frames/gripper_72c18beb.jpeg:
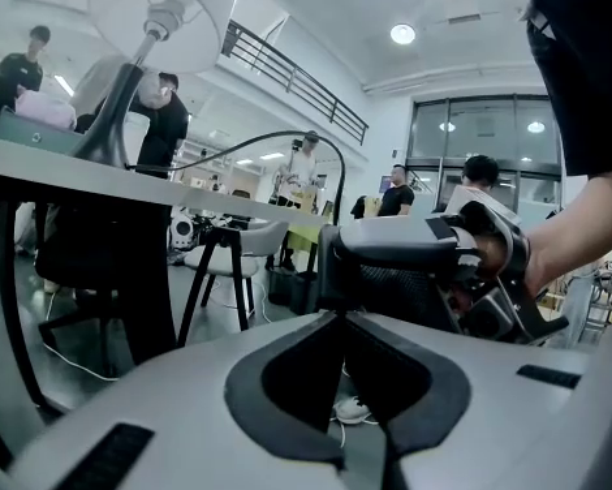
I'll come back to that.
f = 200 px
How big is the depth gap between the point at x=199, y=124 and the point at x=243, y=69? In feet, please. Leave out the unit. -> 3.7
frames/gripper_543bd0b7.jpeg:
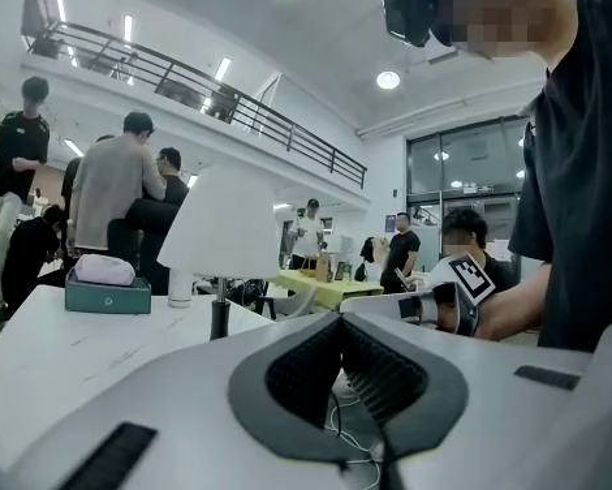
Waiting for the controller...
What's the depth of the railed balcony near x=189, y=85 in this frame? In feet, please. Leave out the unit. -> 8.4
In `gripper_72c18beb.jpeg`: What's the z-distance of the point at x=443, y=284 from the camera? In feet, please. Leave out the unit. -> 0.4
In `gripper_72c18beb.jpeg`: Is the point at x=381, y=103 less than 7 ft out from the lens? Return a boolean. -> false
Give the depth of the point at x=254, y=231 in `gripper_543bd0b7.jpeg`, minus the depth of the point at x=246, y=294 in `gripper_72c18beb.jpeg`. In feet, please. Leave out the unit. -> -3.7
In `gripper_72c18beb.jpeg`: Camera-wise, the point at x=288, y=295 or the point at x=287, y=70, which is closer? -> point at x=288, y=295
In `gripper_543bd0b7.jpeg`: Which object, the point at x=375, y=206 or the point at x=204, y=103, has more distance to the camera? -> point at x=375, y=206
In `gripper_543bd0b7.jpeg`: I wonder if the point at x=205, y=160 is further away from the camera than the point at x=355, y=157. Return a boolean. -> false
